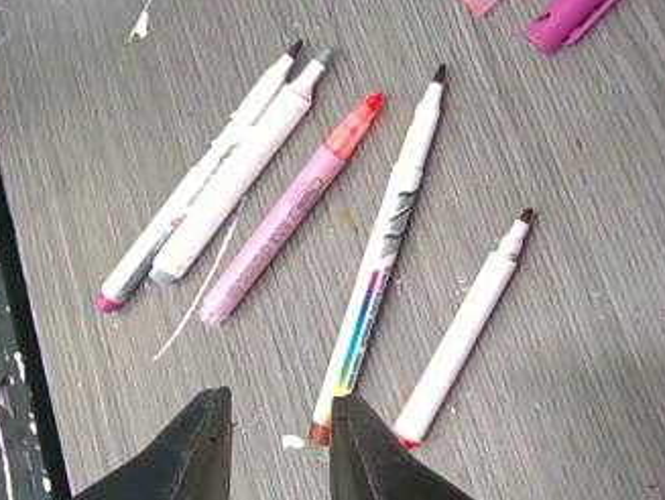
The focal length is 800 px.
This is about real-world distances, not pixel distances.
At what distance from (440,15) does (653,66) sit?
7.3 cm

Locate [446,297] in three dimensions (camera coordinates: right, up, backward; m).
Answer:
(0.038, -0.016, -0.267)

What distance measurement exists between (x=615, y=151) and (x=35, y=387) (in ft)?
0.862

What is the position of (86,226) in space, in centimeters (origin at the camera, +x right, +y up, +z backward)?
(-10.9, 1.0, -34.9)

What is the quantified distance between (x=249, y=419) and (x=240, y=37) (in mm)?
149

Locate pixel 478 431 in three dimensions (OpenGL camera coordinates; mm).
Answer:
(47, -59, -255)

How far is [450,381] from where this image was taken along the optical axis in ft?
0.851

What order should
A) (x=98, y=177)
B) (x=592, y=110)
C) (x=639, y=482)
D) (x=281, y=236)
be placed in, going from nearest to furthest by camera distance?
(x=639, y=482)
(x=592, y=110)
(x=281, y=236)
(x=98, y=177)

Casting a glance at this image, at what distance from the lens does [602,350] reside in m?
0.241

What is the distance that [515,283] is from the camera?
25.7 cm

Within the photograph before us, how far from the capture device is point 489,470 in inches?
9.93

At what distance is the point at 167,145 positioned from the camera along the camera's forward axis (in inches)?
13.08

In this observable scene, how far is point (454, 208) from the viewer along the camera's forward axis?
270mm

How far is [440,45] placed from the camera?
279mm

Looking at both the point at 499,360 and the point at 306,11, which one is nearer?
the point at 499,360

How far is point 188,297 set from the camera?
31.8 centimetres

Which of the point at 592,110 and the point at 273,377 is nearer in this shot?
the point at 592,110

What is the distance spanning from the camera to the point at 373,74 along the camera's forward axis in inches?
11.43

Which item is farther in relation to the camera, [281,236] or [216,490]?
[281,236]

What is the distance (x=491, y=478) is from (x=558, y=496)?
2.1cm

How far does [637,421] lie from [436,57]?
135mm

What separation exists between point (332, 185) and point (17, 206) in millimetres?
169

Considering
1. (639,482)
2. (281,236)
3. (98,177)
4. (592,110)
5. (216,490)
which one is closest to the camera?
(216,490)
